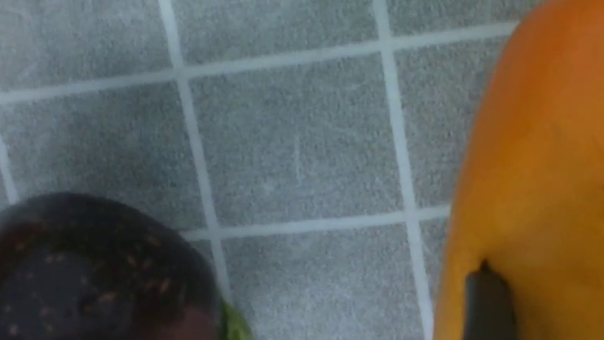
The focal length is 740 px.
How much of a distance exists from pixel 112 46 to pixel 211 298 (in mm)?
63

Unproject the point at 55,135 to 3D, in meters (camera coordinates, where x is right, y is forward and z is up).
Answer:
(-0.058, 0.185, 0.008)

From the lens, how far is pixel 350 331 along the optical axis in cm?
17.8

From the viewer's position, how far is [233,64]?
168mm

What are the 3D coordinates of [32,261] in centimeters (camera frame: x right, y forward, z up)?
(-4.7, 13.8, -1.6)

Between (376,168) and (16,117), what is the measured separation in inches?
3.46

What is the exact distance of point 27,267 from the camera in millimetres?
138

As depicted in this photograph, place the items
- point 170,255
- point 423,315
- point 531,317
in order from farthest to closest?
point 423,315 > point 170,255 > point 531,317

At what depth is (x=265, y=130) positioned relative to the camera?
170 mm

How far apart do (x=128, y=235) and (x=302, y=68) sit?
0.167 ft

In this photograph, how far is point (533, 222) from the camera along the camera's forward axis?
102 mm

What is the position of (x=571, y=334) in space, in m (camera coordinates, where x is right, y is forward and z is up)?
(0.037, 0.099, -0.023)

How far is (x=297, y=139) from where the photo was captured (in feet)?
0.554

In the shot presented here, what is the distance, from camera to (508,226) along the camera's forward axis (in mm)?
105

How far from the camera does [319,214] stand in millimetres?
172

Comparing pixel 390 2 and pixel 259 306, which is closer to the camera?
pixel 390 2

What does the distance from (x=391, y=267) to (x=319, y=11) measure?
0.199 ft

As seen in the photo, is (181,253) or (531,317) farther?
(181,253)

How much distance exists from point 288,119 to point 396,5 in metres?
0.035

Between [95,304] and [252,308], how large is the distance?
5.3 centimetres

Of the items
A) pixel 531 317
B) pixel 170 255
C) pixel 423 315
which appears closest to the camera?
pixel 531 317

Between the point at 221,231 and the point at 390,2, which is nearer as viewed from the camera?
the point at 390,2

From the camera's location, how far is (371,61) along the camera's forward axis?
0.160 metres
